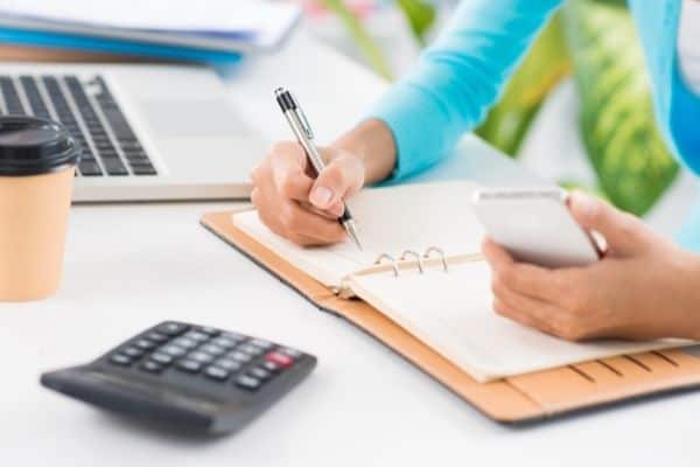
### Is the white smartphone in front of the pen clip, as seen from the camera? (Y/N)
Y

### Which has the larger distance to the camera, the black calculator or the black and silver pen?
That would be the black and silver pen.

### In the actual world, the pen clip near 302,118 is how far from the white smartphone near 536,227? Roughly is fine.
The distance is about 26 centimeters.

